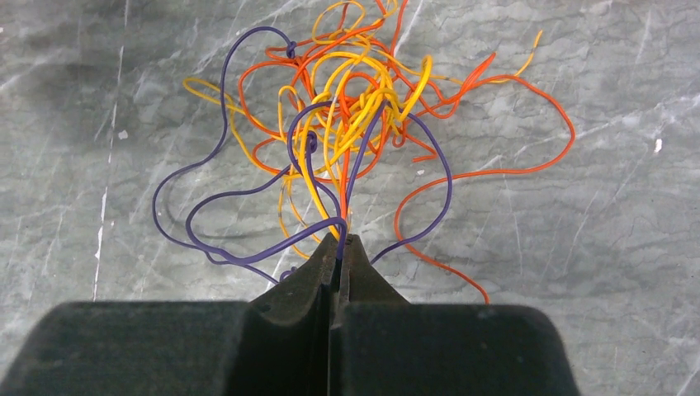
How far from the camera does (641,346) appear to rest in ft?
0.640

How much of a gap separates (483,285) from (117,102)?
268 millimetres

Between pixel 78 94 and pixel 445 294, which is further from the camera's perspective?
pixel 78 94

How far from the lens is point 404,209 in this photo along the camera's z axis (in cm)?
21.5

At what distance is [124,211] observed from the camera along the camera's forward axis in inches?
9.56

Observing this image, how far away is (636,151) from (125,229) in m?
0.321

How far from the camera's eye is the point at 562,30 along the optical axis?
0.203 meters

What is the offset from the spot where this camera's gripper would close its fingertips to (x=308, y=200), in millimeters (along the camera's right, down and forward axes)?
(-24, -16, 75)

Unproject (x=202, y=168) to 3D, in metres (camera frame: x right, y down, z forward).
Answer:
(-0.101, -0.018, 0.235)

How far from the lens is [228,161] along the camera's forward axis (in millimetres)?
232

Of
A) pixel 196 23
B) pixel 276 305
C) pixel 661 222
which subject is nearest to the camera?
pixel 276 305

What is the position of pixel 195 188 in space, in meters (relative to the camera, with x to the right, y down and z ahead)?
(-0.106, -0.005, 0.235)

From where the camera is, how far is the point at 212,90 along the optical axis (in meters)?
0.234

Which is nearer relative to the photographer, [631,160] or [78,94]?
[631,160]

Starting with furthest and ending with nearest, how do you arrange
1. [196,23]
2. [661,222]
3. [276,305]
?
[196,23] > [661,222] > [276,305]

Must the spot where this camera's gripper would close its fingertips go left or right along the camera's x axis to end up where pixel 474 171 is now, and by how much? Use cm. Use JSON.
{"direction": "right", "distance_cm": 7.5}

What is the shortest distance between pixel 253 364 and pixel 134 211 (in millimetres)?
249

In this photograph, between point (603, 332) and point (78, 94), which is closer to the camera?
point (603, 332)

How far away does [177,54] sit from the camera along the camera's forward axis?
0.238 meters

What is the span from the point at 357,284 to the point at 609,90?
0.197m

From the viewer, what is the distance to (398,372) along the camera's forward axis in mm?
29

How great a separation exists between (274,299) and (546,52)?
20.7 centimetres

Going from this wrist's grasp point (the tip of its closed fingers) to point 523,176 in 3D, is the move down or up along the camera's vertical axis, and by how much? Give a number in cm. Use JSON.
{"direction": "up", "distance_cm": 3.0}

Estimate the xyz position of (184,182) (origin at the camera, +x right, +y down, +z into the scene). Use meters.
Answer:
(-0.114, -0.009, 0.236)

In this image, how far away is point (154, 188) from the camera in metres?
0.240

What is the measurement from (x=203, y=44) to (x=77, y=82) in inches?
3.88

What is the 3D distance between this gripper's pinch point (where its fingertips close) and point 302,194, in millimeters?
83
